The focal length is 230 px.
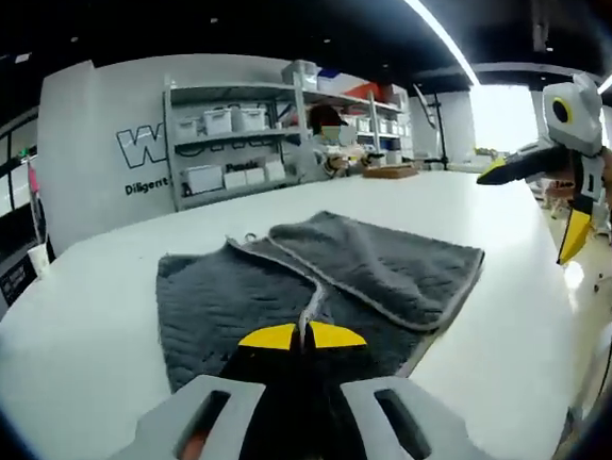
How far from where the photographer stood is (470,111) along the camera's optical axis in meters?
3.819

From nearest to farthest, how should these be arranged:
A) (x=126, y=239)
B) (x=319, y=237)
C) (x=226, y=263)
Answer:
(x=226, y=263) → (x=319, y=237) → (x=126, y=239)

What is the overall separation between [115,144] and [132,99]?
0.559 metres

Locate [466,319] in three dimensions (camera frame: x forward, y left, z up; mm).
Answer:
(158, -149, -84)

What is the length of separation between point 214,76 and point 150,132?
1094mm

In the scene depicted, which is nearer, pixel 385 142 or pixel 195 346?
pixel 195 346

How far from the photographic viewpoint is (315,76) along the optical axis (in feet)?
8.234

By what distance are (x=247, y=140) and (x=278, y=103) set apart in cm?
73.9

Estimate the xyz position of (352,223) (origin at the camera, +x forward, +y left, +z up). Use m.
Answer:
(0.416, -0.087, 0.013)

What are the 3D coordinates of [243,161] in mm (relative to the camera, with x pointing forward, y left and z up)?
(2744, 809, 885)

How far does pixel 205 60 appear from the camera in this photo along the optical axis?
2091 millimetres

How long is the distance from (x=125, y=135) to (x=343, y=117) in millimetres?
2877

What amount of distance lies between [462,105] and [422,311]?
618.0 cm

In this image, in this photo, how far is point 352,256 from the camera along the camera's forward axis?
0.296 metres

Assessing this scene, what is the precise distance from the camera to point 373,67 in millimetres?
3384

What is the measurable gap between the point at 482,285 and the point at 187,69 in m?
3.193

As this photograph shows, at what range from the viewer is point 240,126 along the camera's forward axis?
2072 mm

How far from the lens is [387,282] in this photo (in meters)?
0.205

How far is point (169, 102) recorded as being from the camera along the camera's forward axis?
152.6 cm

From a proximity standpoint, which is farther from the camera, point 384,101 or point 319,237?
point 384,101

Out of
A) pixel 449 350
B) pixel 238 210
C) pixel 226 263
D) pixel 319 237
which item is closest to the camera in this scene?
pixel 449 350

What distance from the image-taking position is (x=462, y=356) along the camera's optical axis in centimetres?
12.3
